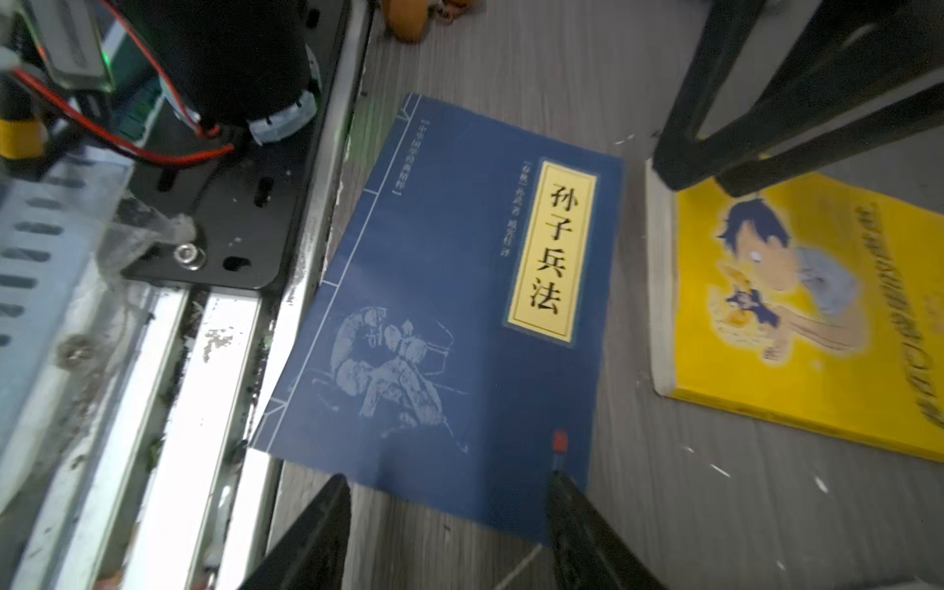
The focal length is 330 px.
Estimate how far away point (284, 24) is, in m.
0.136
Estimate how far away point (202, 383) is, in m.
0.134
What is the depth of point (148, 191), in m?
0.146
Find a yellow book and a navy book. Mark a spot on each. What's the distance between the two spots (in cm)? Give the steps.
Yellow book: pixel (798, 275), depth ≈ 18.6 cm
Navy book: pixel (434, 396), depth ≈ 13.8 cm
Offset across the image ≈ 20.9 cm
Depth offset = 18.6 - 13.8 = 4.8 cm
Straight-line distance = √(offset across the image² + depth offset²) = √(20.9² + 4.8²) = 21.4 cm
